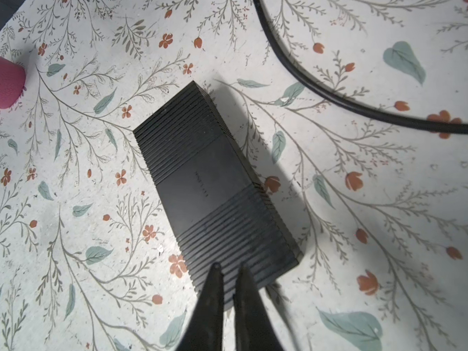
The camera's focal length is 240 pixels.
how far ahead of the gripper tips is the black switch near [214, 176] along its axis
A rough figure will do. 72 mm
Sideways move to line up with the black switch near [214, 176], please. A rough figure will do. 8 mm left
